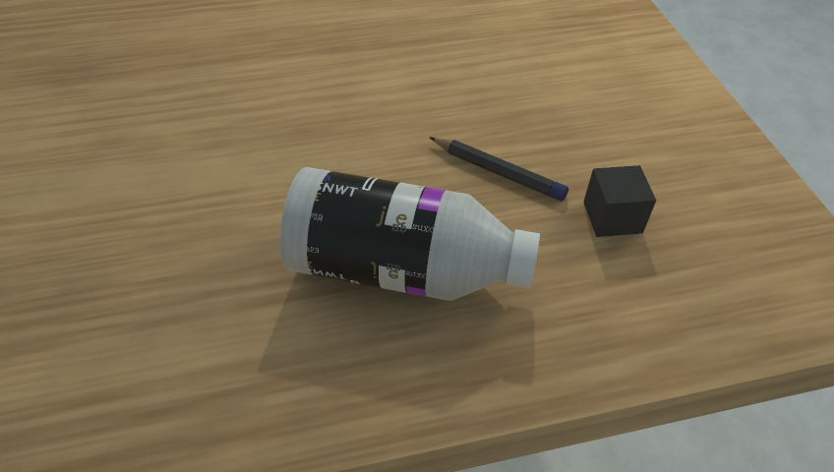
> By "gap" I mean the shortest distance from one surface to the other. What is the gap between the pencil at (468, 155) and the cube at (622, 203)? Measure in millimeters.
11
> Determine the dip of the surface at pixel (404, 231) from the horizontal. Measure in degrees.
33
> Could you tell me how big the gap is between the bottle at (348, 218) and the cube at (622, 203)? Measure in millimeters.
52
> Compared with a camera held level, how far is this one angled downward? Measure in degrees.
49
